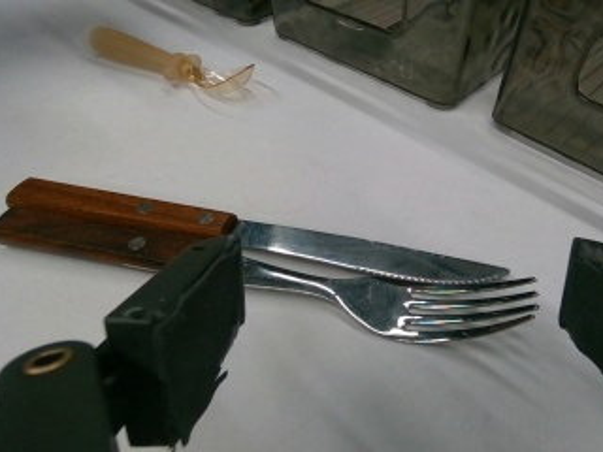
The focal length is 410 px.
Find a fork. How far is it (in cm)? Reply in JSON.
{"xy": [432, 315], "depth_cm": 14.0}
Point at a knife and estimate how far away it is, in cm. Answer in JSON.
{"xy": [68, 221], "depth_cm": 15.9}
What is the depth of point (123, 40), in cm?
26.0
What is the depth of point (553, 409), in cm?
12.0
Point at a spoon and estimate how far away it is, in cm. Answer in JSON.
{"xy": [125, 49], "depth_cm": 25.7}
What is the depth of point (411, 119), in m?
0.22
